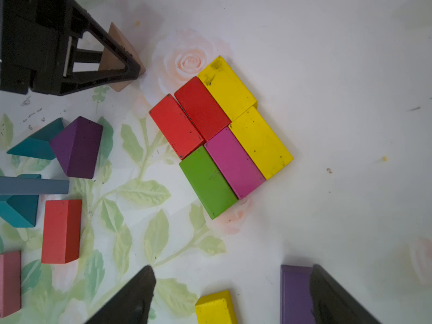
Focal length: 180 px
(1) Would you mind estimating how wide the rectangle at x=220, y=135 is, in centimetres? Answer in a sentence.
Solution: I'd estimate 2.9 cm.
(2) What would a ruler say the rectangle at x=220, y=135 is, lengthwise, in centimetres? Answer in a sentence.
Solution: My estimate is 6.0 cm.
